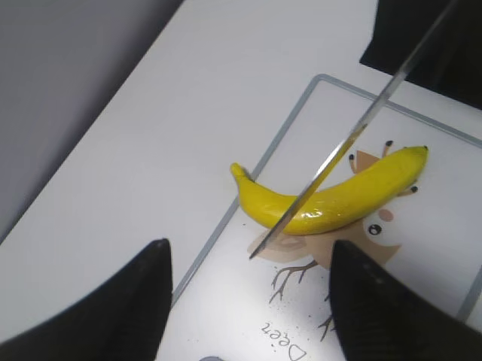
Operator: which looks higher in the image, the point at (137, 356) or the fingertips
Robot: the fingertips
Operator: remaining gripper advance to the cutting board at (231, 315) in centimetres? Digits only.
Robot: 17.4
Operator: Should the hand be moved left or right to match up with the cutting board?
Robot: left
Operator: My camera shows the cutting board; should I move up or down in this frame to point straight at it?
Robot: down
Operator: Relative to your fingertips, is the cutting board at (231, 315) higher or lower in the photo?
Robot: lower
